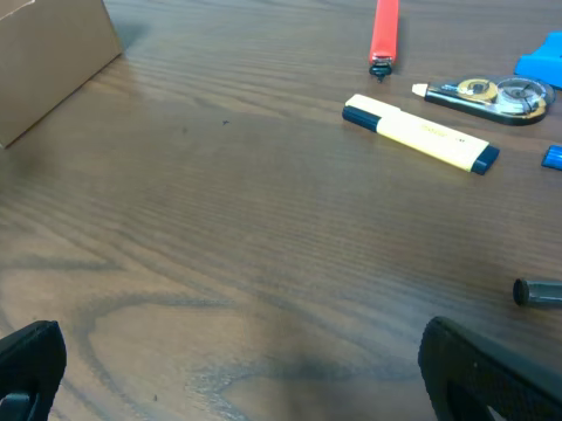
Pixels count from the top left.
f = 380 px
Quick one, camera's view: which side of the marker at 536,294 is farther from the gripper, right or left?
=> Right.
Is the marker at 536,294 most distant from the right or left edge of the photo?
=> Left.
